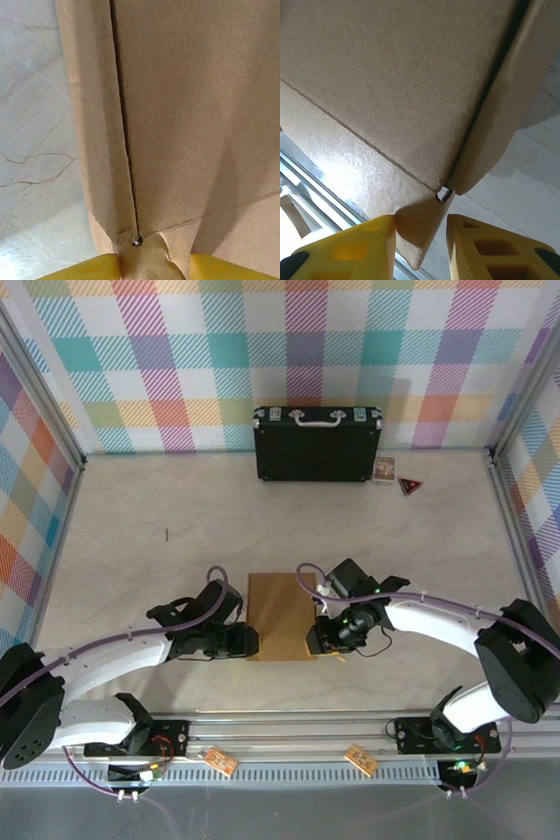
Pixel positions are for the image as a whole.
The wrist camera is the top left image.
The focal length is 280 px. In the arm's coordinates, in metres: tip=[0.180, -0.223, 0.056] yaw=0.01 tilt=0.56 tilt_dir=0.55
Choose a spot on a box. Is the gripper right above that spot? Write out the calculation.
Box: at (227, 111)
Spot straight below the gripper: (153, 269)
Gap right in the picture ~ 0.019 m
Gap up in the picture ~ 0.051 m
Picture right, in the arm's axes = (cos(yaw), sin(yaw)) = (cos(0.01), sin(0.01)) = (1.000, 0.010)
Picture up, in the arm's axes = (-sin(yaw), cos(yaw)) = (-0.010, 1.000)
Move = gap right * picture right + gap up * picture up = 0.019 * (1.000, 0.010) + 0.051 * (-0.010, 1.000) = (0.018, 0.051) m
Goal = tip + move = (0.180, -0.223) + (0.018, 0.051) = (0.198, -0.172) m
Distance to move = sqrt(0.018**2 + 0.051**2) = 0.054 m
Lined up (within 0.02 m)? 0.054 >= 0.02, so no
